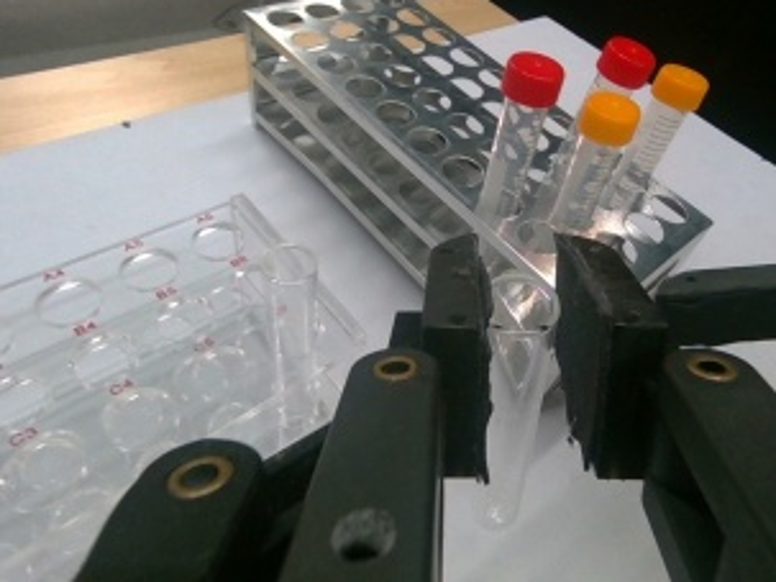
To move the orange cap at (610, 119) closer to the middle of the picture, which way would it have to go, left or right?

left

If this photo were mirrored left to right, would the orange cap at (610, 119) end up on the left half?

yes

